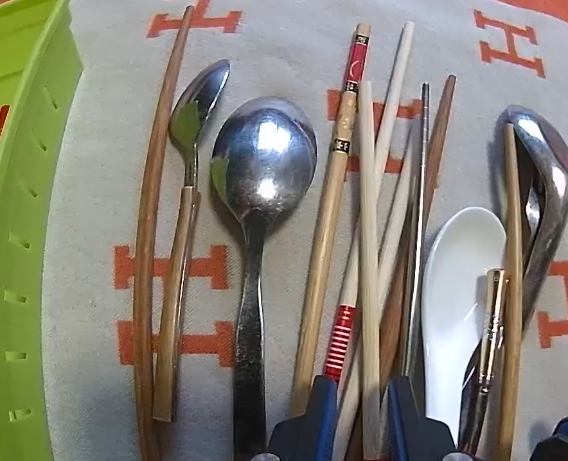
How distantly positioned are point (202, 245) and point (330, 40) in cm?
11.5

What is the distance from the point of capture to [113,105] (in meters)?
0.165

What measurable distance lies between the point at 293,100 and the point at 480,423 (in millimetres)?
156

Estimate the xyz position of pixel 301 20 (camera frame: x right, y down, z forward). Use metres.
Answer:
(0.004, -0.108, 0.182)

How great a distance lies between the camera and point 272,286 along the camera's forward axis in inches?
5.75

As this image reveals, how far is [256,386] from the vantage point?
13.2 cm

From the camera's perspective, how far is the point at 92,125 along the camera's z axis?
0.162m

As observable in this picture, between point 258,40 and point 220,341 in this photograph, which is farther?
point 258,40

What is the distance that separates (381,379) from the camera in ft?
0.428

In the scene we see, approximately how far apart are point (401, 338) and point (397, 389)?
33mm

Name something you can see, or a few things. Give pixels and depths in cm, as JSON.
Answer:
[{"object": "steel ladle spoon", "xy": [547, 178], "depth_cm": 14.1}, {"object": "big steel spoon", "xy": [265, 159], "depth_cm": 14.9}, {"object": "thin brown chopstick", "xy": [149, 236], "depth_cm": 14.8}, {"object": "small wood-handled spoon", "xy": [194, 108], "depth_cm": 15.8}, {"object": "white ceramic spoon", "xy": [457, 262], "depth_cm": 14.1}]

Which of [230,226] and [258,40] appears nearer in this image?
[230,226]

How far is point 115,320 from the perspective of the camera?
0.460 ft

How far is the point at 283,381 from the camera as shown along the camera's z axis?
0.136 meters

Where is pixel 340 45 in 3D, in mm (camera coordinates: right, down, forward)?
(24, -91, 179)

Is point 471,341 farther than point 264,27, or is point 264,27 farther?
point 264,27

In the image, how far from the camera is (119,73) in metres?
0.170

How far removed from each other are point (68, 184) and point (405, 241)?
145 mm
